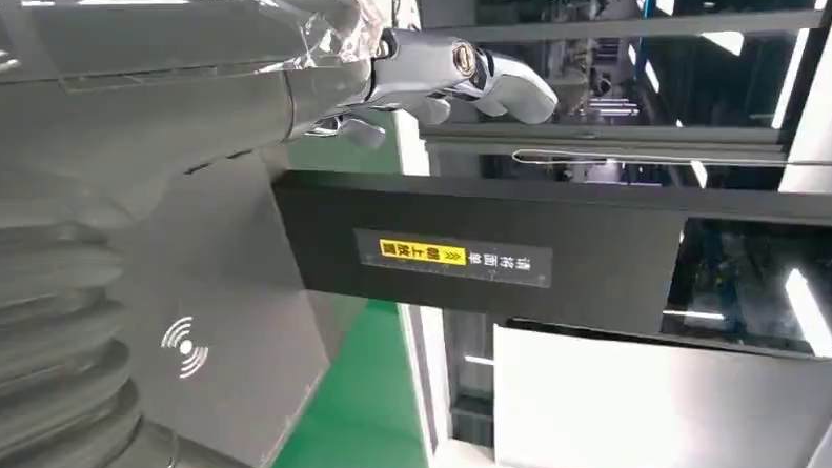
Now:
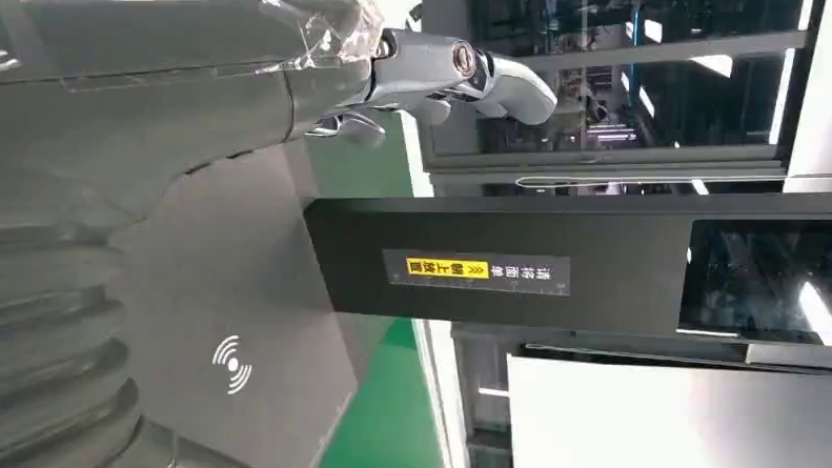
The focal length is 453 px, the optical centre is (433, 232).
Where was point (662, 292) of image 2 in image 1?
[647, 291]
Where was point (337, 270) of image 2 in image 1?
[307, 247]
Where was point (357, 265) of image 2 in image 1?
[328, 243]
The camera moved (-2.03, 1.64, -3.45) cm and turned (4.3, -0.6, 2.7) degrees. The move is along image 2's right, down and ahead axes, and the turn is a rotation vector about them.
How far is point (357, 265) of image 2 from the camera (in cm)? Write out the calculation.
Match in image 1: (328, 243)
Lens distortion: small
Corrected for the turn = (328, 243) rotated by (-4.3, 0.6, -2.7) degrees = (334, 282)
Disparity in x = 334 − 357 = -23 px
Pixels from centre = 334 − 433 = -99 px
Depth = (focal length × move right − pixels from centre × move ahead) / disparity = (453 × (-2.03) − (-99) × (-3.45)) / (-23) = (-919.59 − 341.55) / (-23) = -1261.14 / (-23) = 54.8 cm
